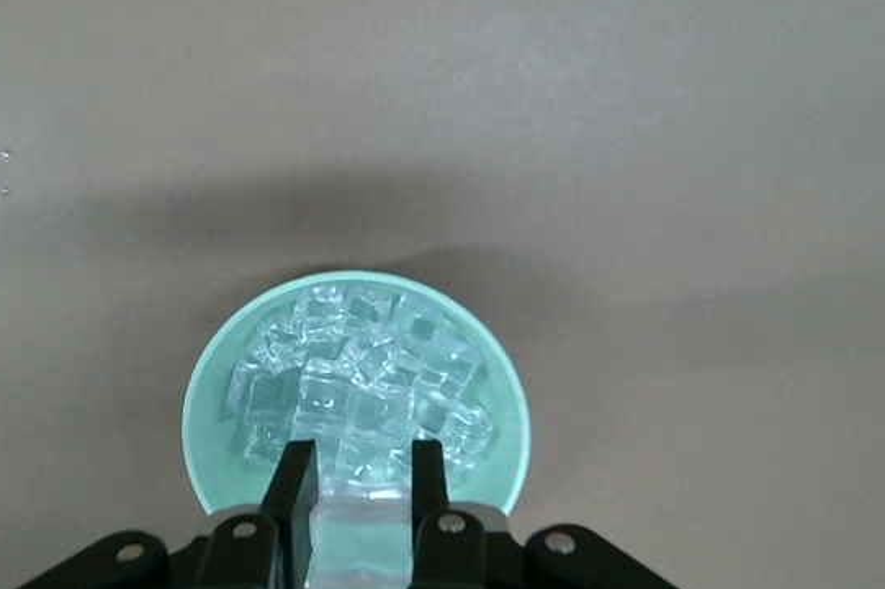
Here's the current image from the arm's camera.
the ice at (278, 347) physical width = 2.1 centimetres
